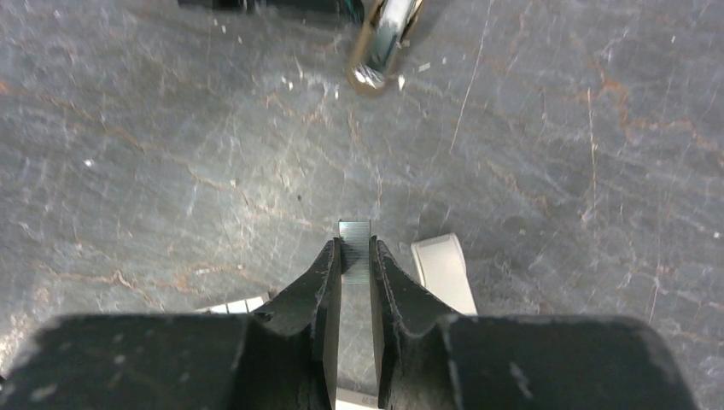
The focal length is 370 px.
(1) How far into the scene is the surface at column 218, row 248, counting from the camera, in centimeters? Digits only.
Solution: 24.7
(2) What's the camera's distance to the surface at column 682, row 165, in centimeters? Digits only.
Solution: 22.3
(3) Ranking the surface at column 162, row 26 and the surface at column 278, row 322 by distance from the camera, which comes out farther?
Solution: surface at column 162, row 26
